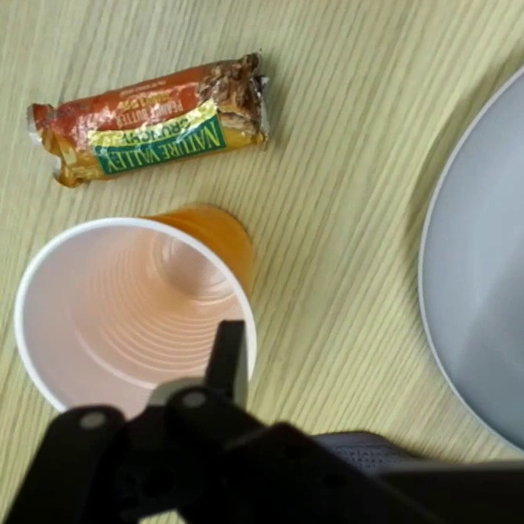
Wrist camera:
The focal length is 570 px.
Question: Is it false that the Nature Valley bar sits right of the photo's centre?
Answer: yes

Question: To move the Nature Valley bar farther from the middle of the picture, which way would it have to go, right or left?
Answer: left

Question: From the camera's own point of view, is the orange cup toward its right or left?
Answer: left

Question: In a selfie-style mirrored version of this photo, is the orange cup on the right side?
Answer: yes

